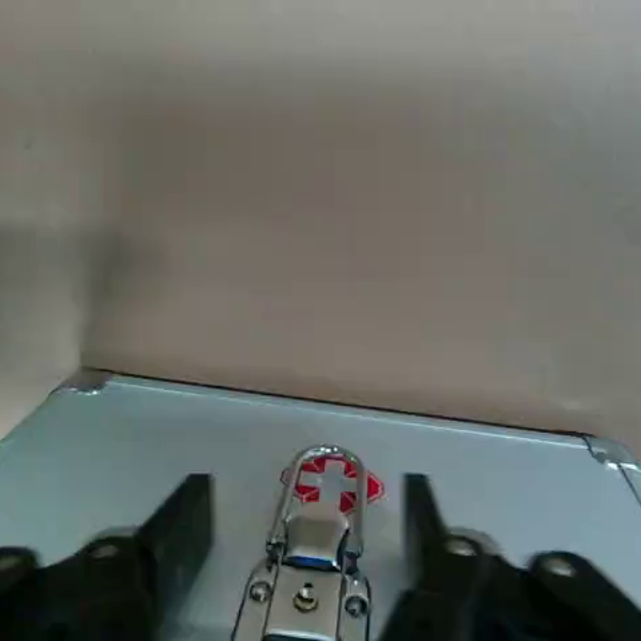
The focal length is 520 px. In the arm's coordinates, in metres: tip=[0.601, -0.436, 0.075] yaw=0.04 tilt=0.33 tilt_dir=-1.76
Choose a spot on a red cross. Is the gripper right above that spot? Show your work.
Red cross: pixel (329, 486)
Where the gripper would land: (310, 495)
Gap right in the picture ≈ 0.005 m
Gap up in the picture ≈ -0.006 m
Picture right, in the arm's axes = (cos(yaw), sin(yaw)) = (cos(0.04), sin(0.04)) = (0.999, 0.040)
Picture up, in the arm's axes = (-sin(yaw), cos(yaw)) = (-0.040, 0.999)
Move = gap right × picture right + gap up × picture up = 0.005 × (0.999, 0.040) + (-0.006) × (-0.040, 0.999) = (0.005, -0.006) m
Goal = tip + move = (0.601, -0.436) + (0.005, -0.006) = (0.606, -0.442) m
Length of the move = √(0.005² + (-0.006)²) = 0.008 m
Lined up (within 0.02 m)? 0.008 < 0.02, so yes
